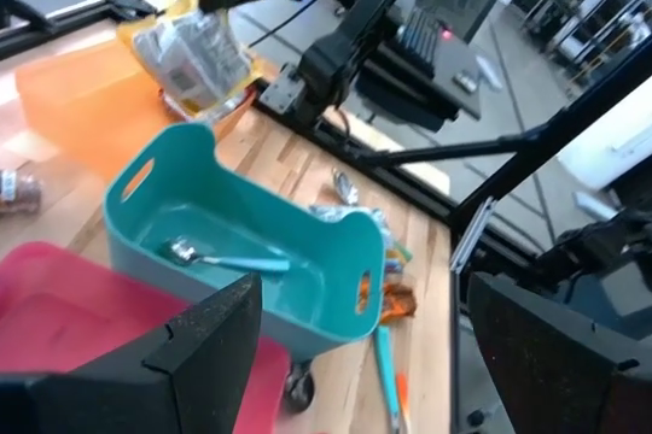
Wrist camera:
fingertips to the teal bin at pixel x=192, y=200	17.1 inches
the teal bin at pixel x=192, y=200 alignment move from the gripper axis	left by 7.4 inches, then down by 3.6 inches
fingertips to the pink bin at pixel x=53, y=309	14.7 inches
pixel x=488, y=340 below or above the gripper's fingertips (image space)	below
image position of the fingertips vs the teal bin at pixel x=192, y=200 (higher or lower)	lower
